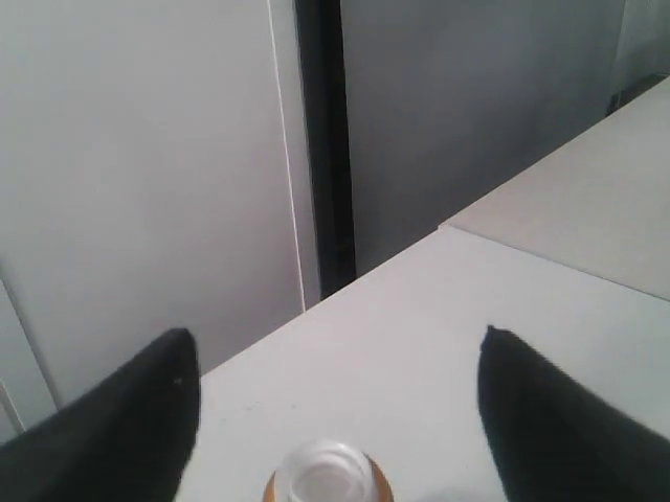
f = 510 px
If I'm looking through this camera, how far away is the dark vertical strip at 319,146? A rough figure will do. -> about 108 cm
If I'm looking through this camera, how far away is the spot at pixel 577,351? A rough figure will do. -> about 53 cm
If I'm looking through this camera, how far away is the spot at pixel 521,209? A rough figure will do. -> about 84 cm
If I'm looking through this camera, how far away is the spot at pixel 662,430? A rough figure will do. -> about 44 cm
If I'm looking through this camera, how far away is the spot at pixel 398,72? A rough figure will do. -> about 118 cm
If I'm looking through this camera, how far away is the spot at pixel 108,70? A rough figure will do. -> about 76 cm
